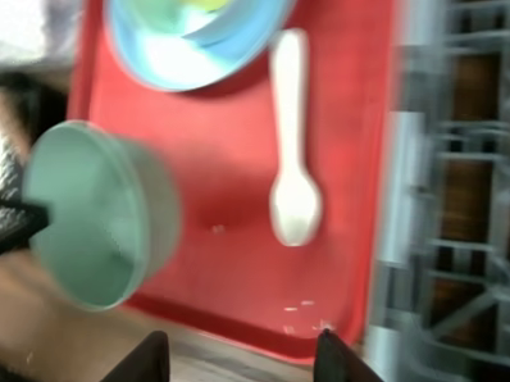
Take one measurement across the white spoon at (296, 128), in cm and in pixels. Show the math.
True size ~ 15.6 cm
Endpoints: (296, 28), (296, 245)
Apparent size = 245 - 28 = 217 px
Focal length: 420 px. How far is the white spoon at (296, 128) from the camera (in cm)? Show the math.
Depth = focal length * true size / apparent size = 420 * 15.6 / 217 = 30.2 cm
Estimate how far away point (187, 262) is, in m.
0.348
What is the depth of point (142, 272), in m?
0.256
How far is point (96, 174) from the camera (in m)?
0.300
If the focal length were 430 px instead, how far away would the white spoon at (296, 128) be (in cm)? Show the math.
Depth = focal length * true size / apparent size = 430 * 15.6 / 217 = 30.9 cm
